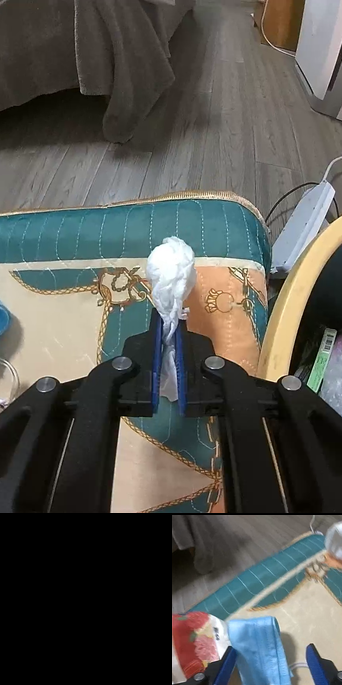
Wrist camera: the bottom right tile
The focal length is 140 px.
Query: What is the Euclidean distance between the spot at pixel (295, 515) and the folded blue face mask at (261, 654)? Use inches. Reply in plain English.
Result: The direct distance between the spot at pixel (295, 515) and the folded blue face mask at (261, 654) works out to 35.5 in.
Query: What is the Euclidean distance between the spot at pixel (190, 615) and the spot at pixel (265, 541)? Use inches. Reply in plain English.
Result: The direct distance between the spot at pixel (190, 615) and the spot at pixel (265, 541) works out to 22.8 in.
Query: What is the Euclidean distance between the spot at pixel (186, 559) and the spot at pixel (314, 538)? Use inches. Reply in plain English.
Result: The direct distance between the spot at pixel (186, 559) and the spot at pixel (314, 538) works out to 26.5 in.
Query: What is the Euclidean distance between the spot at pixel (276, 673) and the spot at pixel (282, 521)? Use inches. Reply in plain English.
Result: The direct distance between the spot at pixel (276, 673) and the spot at pixel (282, 521) works out to 31.7 in.
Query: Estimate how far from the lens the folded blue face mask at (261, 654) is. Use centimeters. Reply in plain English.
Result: The camera is separated from the folded blue face mask at (261, 654) by 11.8 cm.
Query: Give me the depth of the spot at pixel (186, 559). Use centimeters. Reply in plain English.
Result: Seen from the camera, the spot at pixel (186, 559) lies at a depth of 68.0 cm.
